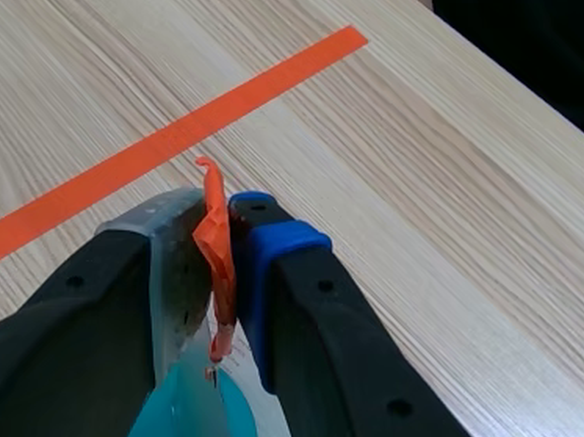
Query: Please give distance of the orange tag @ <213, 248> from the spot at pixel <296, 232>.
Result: about 1.7cm
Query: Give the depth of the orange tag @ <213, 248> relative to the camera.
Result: about 11.2cm
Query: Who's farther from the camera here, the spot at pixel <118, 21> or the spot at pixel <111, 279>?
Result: the spot at pixel <118, 21>
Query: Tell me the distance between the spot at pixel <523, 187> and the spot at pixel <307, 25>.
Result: about 17.7cm
